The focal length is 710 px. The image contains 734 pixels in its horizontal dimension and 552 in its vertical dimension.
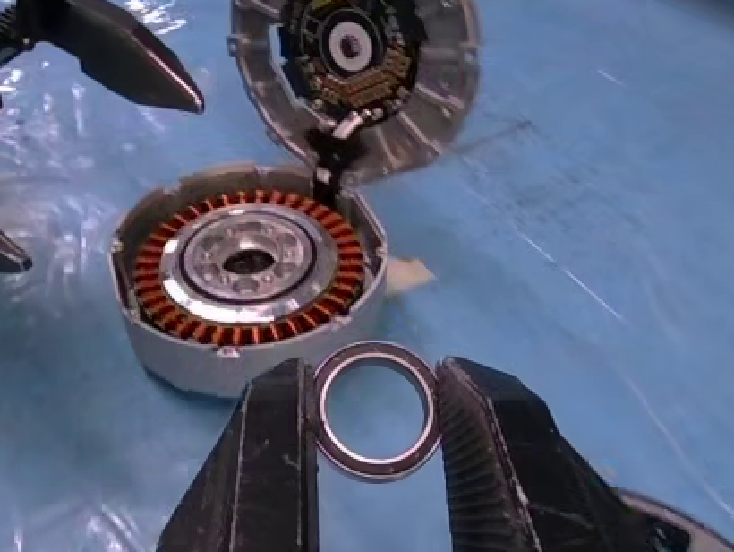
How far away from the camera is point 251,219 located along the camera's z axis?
0.252 m

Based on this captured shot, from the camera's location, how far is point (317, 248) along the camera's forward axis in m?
0.244

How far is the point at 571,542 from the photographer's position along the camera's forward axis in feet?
0.215

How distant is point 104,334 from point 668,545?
0.190m

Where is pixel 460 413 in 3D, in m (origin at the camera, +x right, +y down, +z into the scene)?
(0.012, 0.017, 0.089)

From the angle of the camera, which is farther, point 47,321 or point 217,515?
point 47,321

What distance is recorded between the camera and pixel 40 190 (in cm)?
30.5

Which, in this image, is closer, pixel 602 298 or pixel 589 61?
pixel 602 298

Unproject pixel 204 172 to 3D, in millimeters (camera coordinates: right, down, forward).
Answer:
(-61, -38, 264)

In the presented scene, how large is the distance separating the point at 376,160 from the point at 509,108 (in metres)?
0.141

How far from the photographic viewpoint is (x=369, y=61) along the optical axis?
0.781 feet

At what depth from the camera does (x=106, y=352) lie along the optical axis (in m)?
0.240

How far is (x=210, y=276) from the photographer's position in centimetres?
23.1

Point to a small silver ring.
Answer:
[369, 472]

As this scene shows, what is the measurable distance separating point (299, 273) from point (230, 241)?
0.029m

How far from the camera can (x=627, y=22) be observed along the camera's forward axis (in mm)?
439

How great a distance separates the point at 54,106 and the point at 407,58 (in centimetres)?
21.5

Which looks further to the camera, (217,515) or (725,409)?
(725,409)
